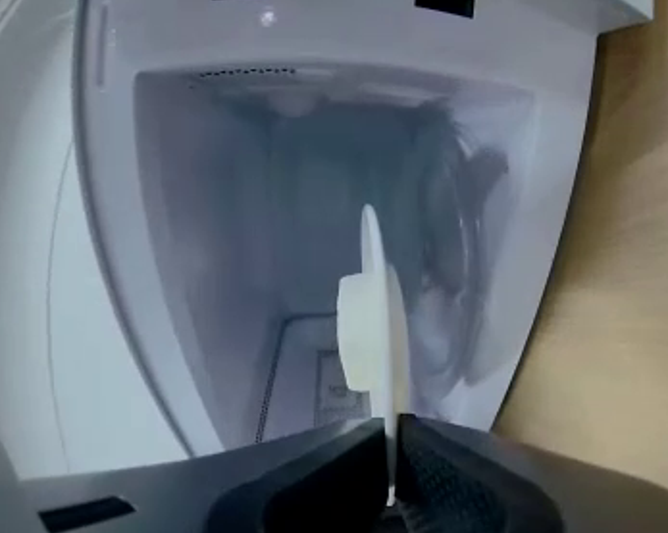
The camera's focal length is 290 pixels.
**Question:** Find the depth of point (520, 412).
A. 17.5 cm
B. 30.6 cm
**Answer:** A

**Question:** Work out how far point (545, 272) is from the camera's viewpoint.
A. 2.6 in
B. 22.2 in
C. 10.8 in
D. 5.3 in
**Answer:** D

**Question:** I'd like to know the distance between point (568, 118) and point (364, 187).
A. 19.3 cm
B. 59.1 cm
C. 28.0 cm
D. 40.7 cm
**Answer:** C

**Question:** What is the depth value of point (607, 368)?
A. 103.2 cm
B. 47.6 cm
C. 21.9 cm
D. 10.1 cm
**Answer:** D

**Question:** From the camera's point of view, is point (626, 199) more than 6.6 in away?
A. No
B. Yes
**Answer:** A

